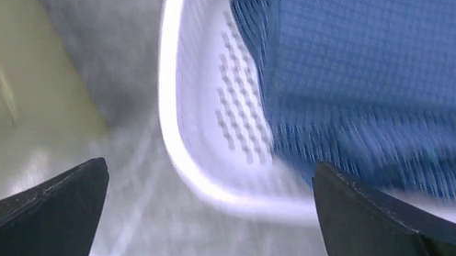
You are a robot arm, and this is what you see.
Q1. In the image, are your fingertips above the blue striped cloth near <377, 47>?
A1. no

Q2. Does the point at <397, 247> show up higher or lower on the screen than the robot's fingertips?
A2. lower

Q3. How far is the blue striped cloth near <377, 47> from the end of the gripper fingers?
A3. approx. 21.7 cm

